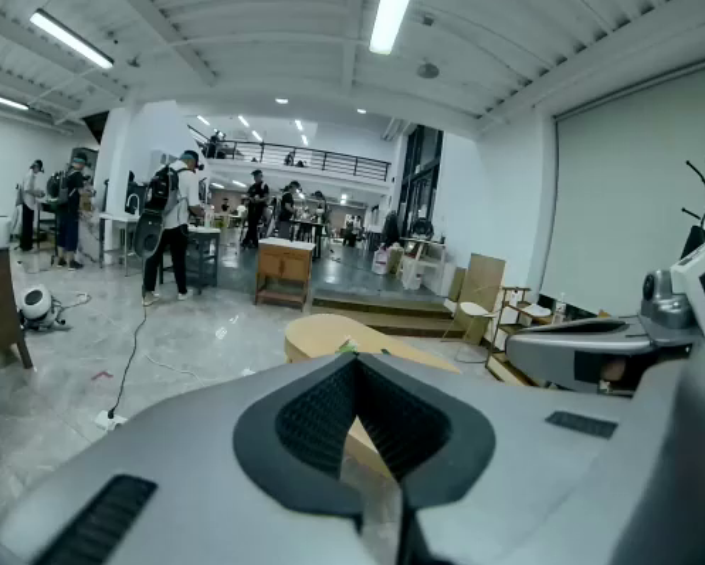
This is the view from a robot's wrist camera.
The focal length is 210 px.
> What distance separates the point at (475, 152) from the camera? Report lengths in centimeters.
about 246.6 centimeters
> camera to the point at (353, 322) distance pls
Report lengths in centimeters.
about 140.5 centimeters
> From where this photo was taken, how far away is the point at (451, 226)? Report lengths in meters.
about 3.144 meters
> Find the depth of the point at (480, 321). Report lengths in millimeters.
about 2284 millimeters
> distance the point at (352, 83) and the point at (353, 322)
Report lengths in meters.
about 2.733 meters
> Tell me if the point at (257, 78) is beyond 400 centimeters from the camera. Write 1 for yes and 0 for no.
0
